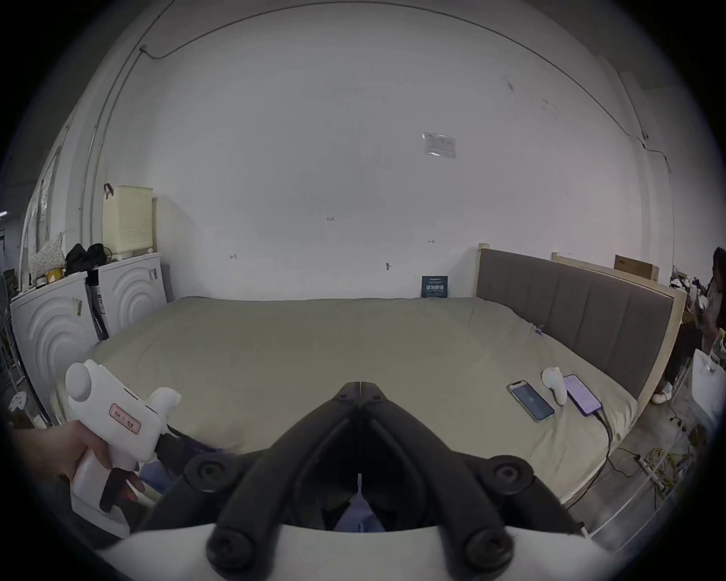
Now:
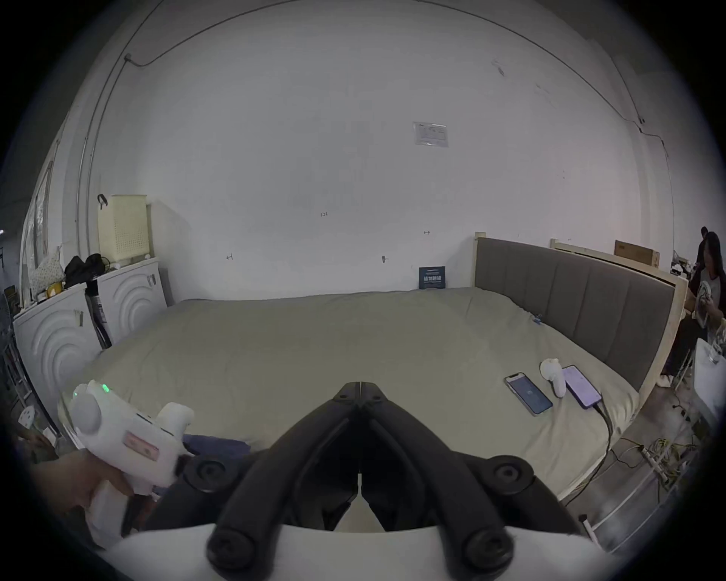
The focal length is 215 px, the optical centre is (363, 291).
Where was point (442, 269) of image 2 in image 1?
[445, 278]
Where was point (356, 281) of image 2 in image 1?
[358, 287]
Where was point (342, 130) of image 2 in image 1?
[352, 136]
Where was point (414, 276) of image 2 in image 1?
[417, 284]
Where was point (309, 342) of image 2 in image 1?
[312, 344]
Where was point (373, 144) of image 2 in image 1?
[382, 152]
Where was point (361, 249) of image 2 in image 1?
[366, 255]
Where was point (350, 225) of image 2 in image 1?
[356, 231]
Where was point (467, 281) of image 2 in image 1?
[469, 292]
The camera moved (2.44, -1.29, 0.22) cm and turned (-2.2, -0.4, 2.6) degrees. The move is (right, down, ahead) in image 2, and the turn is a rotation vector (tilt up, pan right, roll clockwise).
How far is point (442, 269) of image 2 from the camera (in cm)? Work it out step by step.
Same point in image 1: (445, 278)
Lens distortion: small
Corrected for the turn = (445, 278) rotated by (2.2, 0.4, -2.6) degrees = (446, 266)
Disparity in x = 446 − 442 = 4 px, too small to triangulate
Depth by eye ≈ 130.7 cm
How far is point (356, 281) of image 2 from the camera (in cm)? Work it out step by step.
Same point in image 1: (358, 287)
Lens distortion: small
Corrected for the turn = (358, 287) rotated by (2.2, 0.4, -2.6) degrees = (359, 279)
Disparity in x = 359 − 356 = 3 px, too small to triangulate
Depth by eye ≈ 129.0 cm
